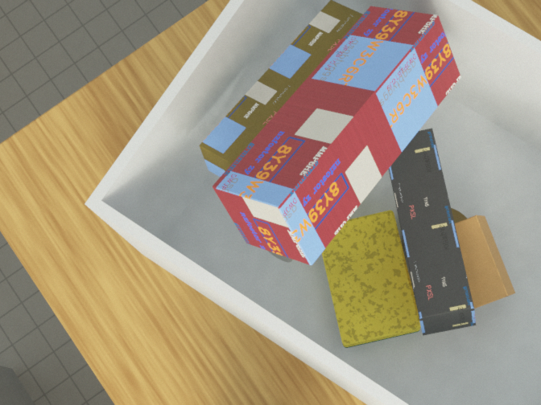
how far away is point column 513, row 392 from the camera in this shot
Options: 467.3 cm | 219.6 cm | 103.2 cm | 48.5 cm
Answer:
103.2 cm
Depth of point column 226, row 149 from the viewer?
Options: 392.2 cm | 91.5 cm | 189.4 cm | 811.7 cm
Answer:
91.5 cm
If you stretched a string from point column 475, row 296 straight to the box at column 431, row 238, how long would it be?
Options: 10.6 cm | 7.1 cm
Answer:
7.1 cm
Less than 69 cm from the camera: is that where point column 504, row 203 is?
Options: Yes | No
Answer:
No
